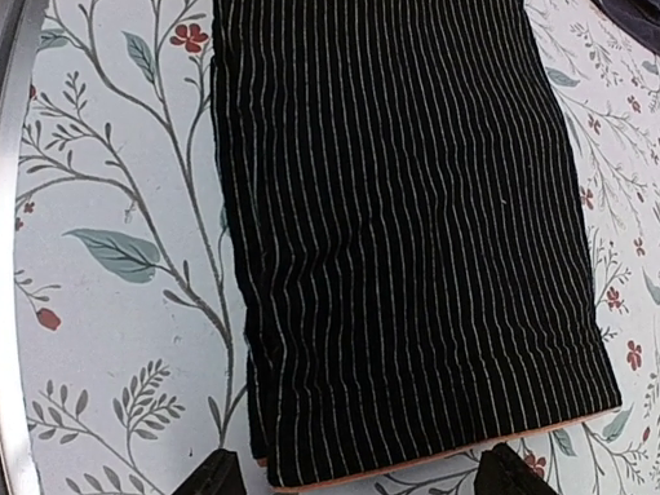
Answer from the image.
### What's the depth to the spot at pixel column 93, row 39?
0.148 meters

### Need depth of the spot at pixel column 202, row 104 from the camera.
0.156 meters

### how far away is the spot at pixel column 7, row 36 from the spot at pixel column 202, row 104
0.095 meters

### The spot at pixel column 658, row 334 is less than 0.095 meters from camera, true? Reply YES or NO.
NO

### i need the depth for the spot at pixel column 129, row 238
0.135 meters

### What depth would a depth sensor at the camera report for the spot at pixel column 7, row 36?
0.135 meters

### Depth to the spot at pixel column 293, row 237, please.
0.142 meters

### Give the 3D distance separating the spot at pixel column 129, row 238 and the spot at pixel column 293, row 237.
0.055 meters

